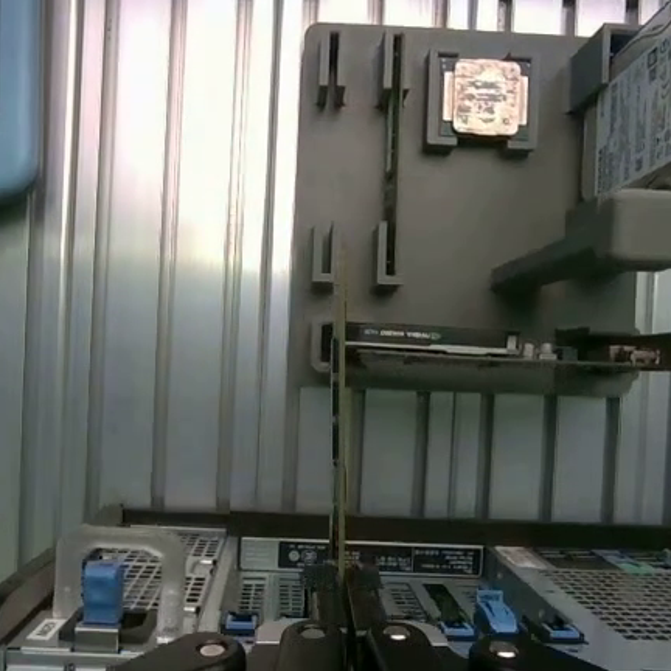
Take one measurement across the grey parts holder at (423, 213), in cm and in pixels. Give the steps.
Physical span ≈ 21.5 cm
Endpoints: (482, 391), (498, 34)
Span in pixels = √((498 − 482)² + (391 − 34)²) = 357 px
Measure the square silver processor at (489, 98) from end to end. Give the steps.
Physical span ≈ 4.4 cm
Endpoints: (489, 59), (489, 135)
Span in pixels = 135 − 59 = 76 px
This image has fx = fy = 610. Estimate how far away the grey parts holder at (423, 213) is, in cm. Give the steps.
Depth = focal length × physical span ÷ span in pixels = 610 × 21.5 ÷ 357 = 36.7 cm
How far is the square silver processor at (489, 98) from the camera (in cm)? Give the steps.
Depth = focal length × physical span ÷ span in pixels = 610 × 4.4 ÷ 76 = 35.3 cm
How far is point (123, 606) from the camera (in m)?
0.22
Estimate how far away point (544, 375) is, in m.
0.37
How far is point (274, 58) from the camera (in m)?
0.37
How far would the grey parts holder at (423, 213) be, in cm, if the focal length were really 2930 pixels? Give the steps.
Depth = focal length × physical span ÷ span in pixels = 2930 × 21.5 ÷ 357 = 176.5 cm
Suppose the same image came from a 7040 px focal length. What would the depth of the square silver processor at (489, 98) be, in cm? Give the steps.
Depth = focal length × physical span ÷ span in pixels = 7040 × 4.4 ÷ 76 = 407.6 cm
